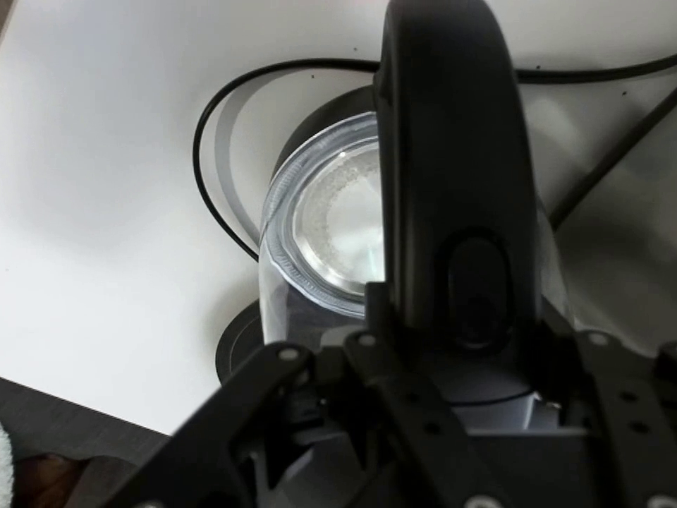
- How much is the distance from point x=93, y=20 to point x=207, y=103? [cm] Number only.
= 6.8
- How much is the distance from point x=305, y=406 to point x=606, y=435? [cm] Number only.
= 6.0
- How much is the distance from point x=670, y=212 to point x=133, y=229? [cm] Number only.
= 31.6
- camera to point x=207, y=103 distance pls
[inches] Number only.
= 11.9
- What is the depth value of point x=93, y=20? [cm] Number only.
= 27.5
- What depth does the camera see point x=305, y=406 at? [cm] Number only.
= 11.5
